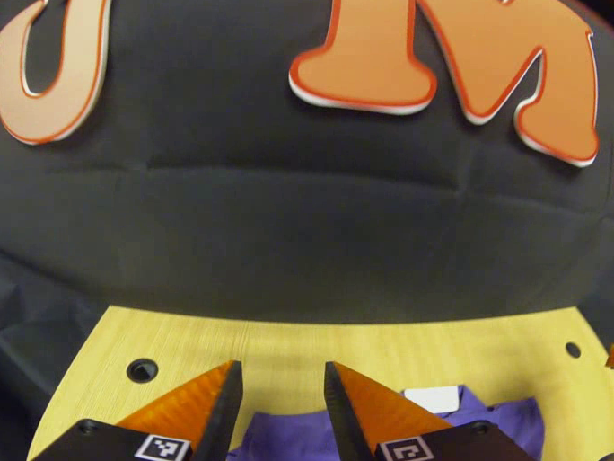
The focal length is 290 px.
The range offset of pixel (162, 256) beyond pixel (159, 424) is 27.7 centimetres.
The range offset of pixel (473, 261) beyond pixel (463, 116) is 12.1 centimetres.
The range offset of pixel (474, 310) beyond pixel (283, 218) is 12.7 centimetres.
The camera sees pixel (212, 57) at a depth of 19.7 centimetres.
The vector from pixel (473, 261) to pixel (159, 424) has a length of 39.9 centimetres.
